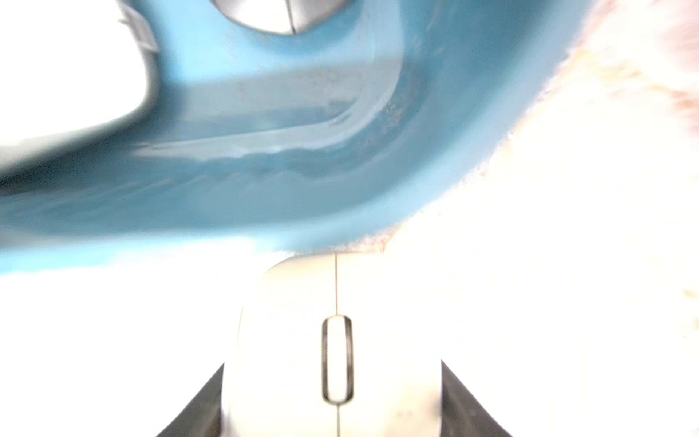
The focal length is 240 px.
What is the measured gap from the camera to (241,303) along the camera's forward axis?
0.232ft

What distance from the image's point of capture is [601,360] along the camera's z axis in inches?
4.92

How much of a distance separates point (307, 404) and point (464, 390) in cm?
4.3

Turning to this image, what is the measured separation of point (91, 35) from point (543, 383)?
242 mm

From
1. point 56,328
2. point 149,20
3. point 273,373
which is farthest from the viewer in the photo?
point 56,328

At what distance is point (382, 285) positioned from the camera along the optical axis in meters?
0.070

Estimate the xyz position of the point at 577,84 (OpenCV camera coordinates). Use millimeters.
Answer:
(96, -48, 97)

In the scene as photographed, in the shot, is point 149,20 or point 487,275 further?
point 487,275

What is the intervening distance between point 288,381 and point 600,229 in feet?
0.472

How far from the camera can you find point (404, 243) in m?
0.115

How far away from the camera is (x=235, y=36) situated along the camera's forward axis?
0.092 meters

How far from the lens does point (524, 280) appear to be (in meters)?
0.117

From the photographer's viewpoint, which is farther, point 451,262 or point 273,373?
point 451,262

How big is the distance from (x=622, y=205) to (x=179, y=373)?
23.7cm

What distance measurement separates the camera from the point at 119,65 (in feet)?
0.281

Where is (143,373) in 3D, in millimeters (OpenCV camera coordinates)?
(-113, 87, 143)

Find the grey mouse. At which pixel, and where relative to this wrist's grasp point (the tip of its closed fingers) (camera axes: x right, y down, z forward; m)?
(333, 341), offset (-0.001, -0.018, -0.028)

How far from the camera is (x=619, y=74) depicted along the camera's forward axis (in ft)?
0.312
